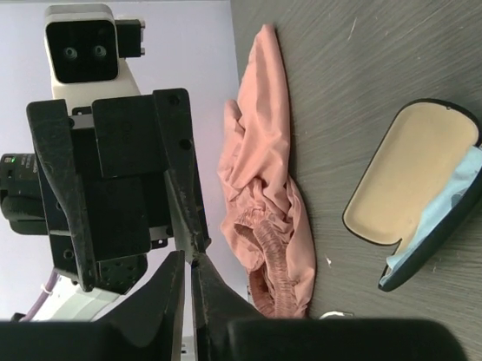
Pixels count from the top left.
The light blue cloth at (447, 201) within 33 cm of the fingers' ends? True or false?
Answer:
True.
